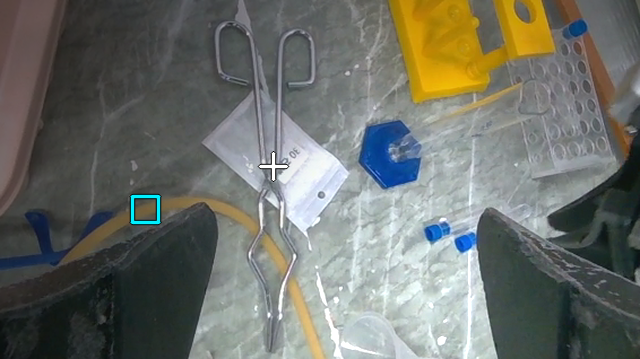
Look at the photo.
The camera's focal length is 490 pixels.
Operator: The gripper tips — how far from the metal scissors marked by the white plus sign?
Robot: 213 mm
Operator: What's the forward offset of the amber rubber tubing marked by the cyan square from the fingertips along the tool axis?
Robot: 78 mm
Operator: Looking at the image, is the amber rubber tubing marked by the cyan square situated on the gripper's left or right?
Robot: Left
